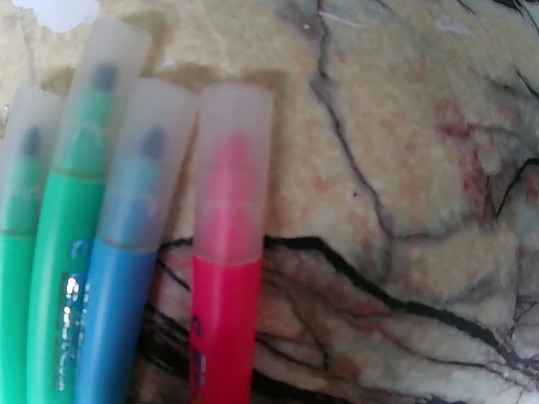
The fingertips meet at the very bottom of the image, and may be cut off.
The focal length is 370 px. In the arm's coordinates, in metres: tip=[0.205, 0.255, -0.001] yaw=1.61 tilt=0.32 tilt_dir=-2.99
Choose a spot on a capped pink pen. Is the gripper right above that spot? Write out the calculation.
Capped pink pen: pixel (225, 310)
Where the gripper would land: (244, 392)
Gap right in the image: about -0.004 m
Gap up in the image: about 0.031 m
Image right, in the arm's axes = (cos(yaw), sin(yaw)) = (cos(1.61), sin(1.61)) = (-0.039, 0.999)
Image up, in the arm's axes = (-sin(yaw), cos(yaw)) = (-0.999, -0.039)
Move = gap right * image right + gap up * image up = -0.004 * (-0.039, 0.999) + 0.031 * (-0.999, -0.039) = (-0.031, -0.005) m
Target = tip + move = (0.205, 0.255) + (-0.031, -0.005) = (0.174, 0.250) m
Distance to move = sqrt((-0.031)^2 + (-0.005)^2) = 0.031 m
Lined up (within 0.02 m)? 0.031 >= 0.02, so no
